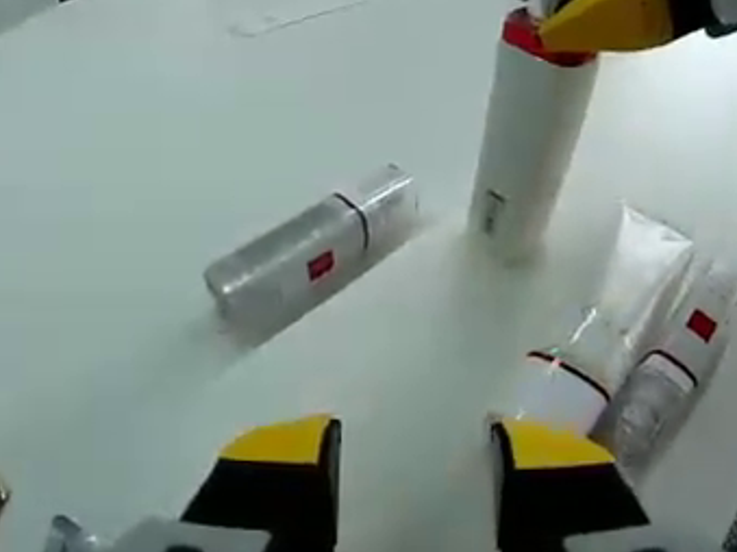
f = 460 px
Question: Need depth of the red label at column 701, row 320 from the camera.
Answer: 18.9 cm.

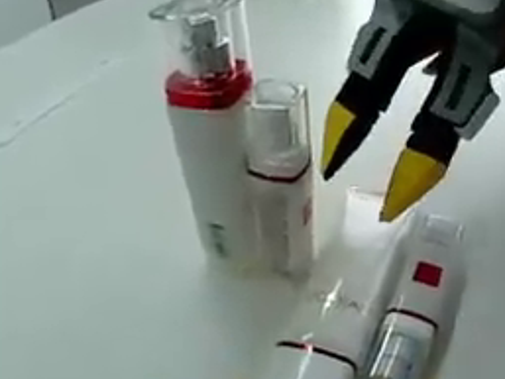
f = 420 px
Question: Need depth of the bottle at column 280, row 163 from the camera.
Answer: 19.7 cm.

